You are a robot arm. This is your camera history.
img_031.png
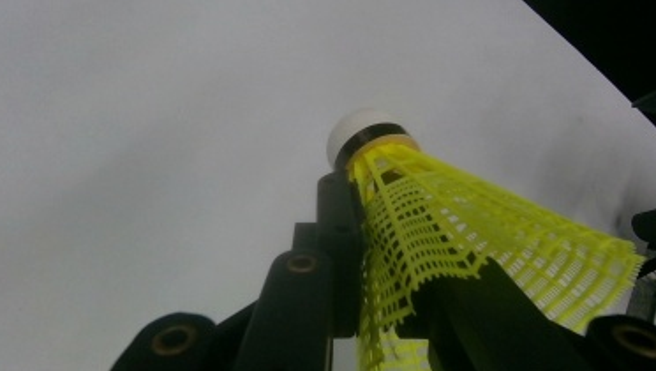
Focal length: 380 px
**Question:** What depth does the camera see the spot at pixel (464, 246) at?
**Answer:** 7 centimetres

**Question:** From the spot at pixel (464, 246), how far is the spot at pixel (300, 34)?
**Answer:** 26 centimetres

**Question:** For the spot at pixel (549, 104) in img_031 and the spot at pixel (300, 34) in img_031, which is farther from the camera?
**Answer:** The spot at pixel (549, 104) in img_031

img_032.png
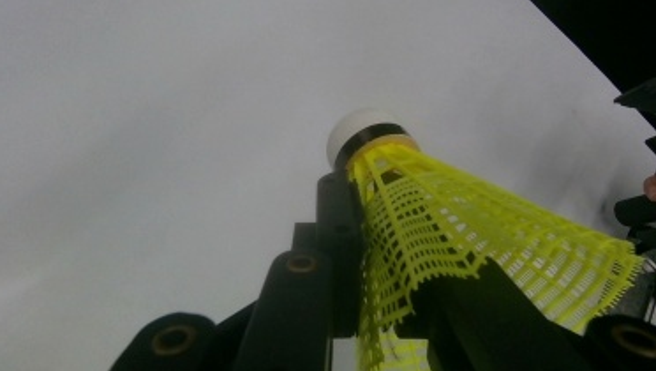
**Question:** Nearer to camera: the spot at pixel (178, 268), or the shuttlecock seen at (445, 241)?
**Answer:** The shuttlecock seen at (445, 241)

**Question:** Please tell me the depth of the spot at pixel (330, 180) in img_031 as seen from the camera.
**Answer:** 10 centimetres

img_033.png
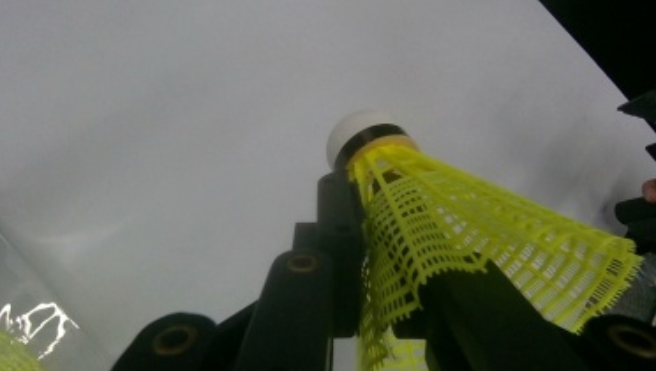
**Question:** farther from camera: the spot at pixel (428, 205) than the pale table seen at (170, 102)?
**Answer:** Nope

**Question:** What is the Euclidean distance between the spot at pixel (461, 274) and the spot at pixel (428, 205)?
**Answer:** 2 centimetres

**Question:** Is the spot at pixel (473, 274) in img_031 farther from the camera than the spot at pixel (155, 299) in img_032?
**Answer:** Nope

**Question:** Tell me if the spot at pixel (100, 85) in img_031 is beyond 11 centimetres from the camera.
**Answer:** Yep

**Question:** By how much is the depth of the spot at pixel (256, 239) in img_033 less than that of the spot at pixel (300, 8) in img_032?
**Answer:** 4 centimetres

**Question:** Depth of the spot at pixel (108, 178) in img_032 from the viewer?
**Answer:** 23 centimetres

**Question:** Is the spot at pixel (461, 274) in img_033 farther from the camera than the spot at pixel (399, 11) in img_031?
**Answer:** Nope

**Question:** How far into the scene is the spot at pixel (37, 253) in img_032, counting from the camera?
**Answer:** 21 centimetres

